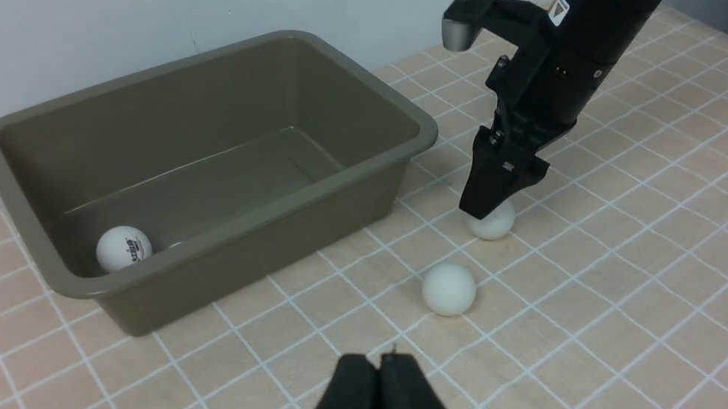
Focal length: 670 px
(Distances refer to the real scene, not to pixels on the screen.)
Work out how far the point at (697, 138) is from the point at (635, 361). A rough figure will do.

I'd say 33 centimetres.

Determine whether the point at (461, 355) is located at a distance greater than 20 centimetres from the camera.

Yes

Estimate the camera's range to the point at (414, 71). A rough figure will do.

81 centimetres, roughly.

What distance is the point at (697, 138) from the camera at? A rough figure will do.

It's roughly 71 centimetres from the lens.

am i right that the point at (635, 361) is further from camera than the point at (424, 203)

No

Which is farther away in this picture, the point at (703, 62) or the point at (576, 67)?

The point at (703, 62) is further.

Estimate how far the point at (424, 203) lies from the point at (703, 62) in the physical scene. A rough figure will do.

Just about 46 centimetres.

